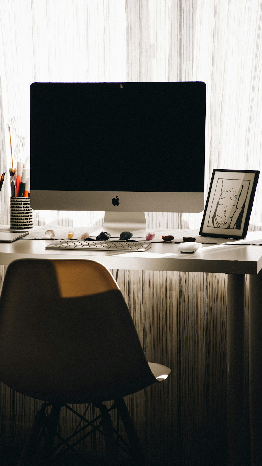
Query: How far from the camera would you say the paintbrush located at 12,181 is?
Result: Around 2.79 m
Query: Checking: how far is the white apple keyboard located at 98,246 from my camera right now?
Result: Around 2.42 m
Query: camera to the imac computer located at 118,150 distance pls
Result: Around 2.67 m
Query: Which is closer: the spot at pixel 169,102, the spot at pixel 26,51?
Result: The spot at pixel 169,102
Query: Would the pencil holder cup located at 21,213 be more than 5.3 m from the camera in this shot?
Result: No
Query: For the log: distance between the pencil holder cup located at 21,213 and the imac computer located at 118,150?
Result: Around 0.48 m
